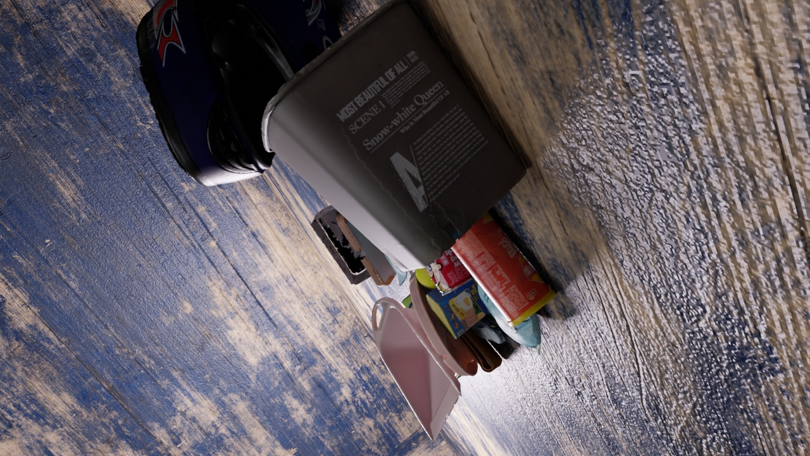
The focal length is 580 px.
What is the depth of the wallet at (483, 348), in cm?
111.2
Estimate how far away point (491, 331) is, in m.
1.037
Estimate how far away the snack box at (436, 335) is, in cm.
137.4
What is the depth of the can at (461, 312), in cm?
100.3
